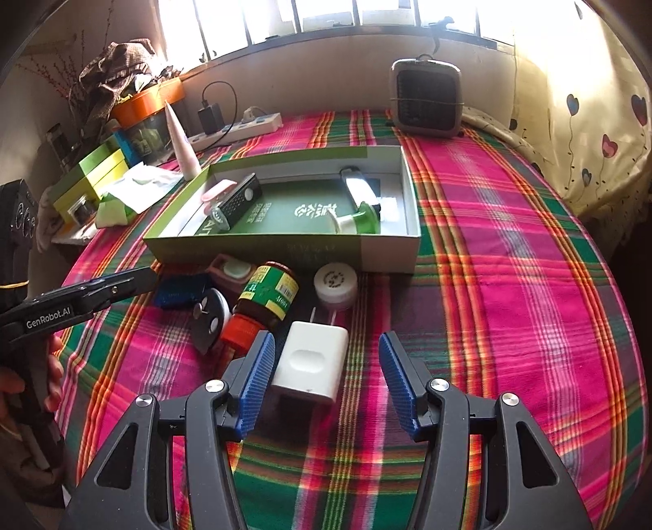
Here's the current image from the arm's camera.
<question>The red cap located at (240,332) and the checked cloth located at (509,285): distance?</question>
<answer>approx. 0.187 m</answer>
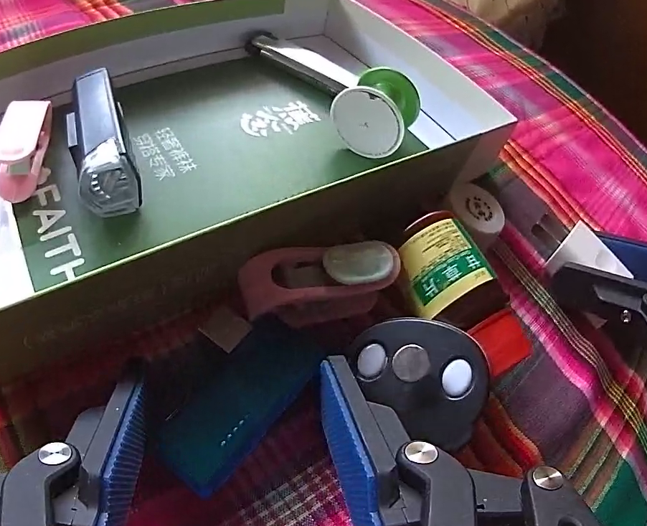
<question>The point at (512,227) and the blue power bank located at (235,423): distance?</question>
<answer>approx. 0.157 m</answer>
